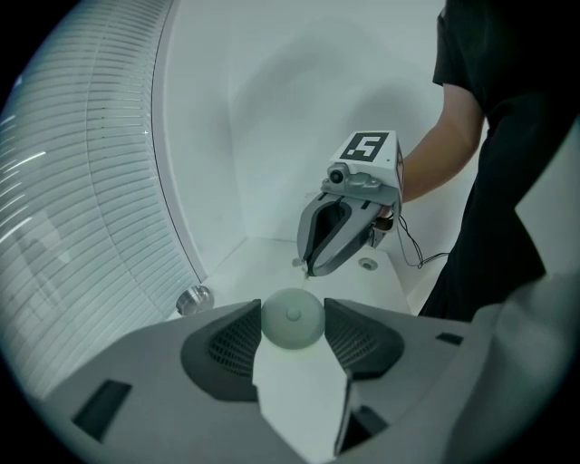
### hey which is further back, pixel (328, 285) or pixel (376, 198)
pixel (328, 285)

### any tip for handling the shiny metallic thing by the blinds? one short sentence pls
Grip it gently and squarely, since its smooth curved surface could slip.

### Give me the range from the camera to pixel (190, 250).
around 357 millimeters

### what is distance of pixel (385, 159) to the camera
around 121 millimeters

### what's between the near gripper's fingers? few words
a round pale-green object

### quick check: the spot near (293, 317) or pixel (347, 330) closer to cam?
pixel (347, 330)

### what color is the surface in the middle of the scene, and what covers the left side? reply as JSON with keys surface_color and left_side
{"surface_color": "white", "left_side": "window blinds"}

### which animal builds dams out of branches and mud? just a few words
the beaver

